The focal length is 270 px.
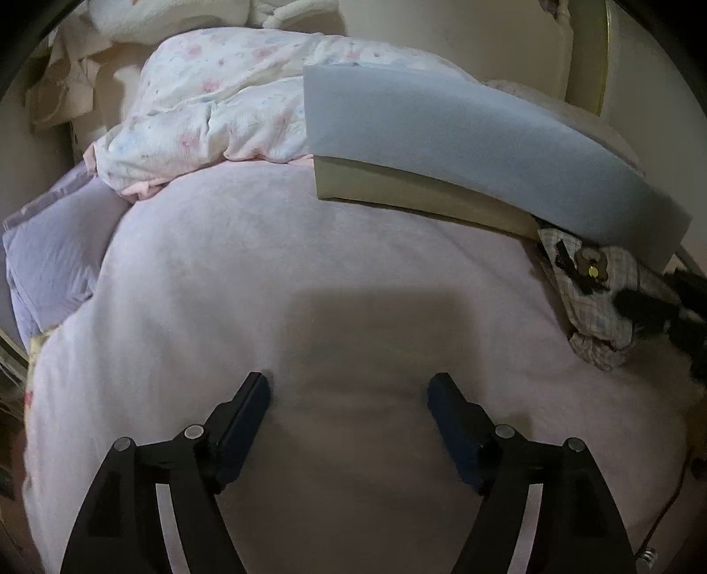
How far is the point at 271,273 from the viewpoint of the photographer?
5.93 inches

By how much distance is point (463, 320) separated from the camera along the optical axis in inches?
5.22

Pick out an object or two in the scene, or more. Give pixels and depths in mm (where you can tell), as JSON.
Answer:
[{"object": "pouch", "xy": [591, 292]}, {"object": "box", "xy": [442, 115], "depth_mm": 112}, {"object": "lilac pillow", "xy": [49, 255]}, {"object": "pink blanket", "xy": [265, 265], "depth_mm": 155}, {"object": "floral duvet", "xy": [211, 110], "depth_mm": 212}]

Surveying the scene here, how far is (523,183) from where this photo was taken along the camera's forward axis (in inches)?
4.82

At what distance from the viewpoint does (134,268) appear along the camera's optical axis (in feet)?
0.51

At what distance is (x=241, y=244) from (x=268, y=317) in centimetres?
6.3

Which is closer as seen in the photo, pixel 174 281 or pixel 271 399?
pixel 271 399

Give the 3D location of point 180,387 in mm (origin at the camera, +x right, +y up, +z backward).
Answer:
(-80, -39, -107)

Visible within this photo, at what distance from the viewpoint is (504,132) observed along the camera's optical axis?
104 mm

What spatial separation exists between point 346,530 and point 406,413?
2.14 inches

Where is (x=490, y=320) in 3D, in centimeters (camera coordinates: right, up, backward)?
(7.5, -0.8, -13.2)

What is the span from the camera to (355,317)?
0.13 meters

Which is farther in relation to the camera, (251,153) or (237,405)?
(251,153)

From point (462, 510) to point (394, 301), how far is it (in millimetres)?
106

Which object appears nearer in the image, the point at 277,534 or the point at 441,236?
the point at 277,534

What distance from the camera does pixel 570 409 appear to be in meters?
0.10

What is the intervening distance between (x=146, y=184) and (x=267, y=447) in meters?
0.30

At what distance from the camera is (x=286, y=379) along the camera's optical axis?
114 millimetres
